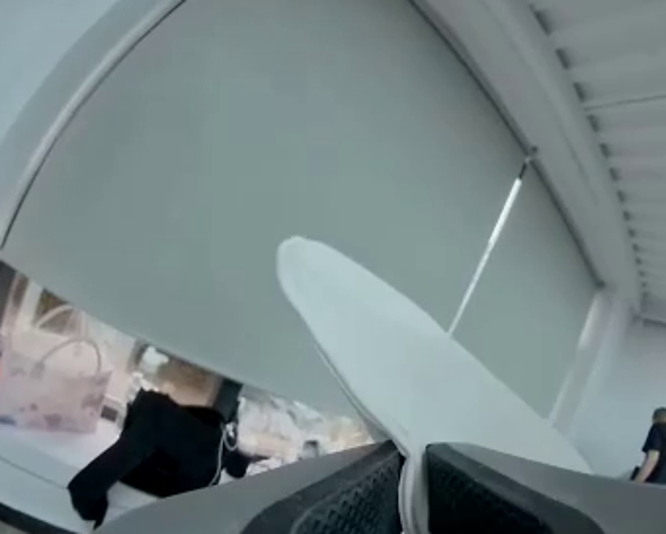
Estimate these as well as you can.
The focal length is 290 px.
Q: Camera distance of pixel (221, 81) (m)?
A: 0.90
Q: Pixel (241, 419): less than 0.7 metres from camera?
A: no
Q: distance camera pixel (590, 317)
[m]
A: 2.00
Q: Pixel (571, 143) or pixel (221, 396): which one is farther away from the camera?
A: pixel (571, 143)
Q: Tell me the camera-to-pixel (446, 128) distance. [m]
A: 1.25
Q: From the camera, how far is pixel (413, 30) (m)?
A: 1.14
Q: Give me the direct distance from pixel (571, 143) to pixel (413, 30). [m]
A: 1.09
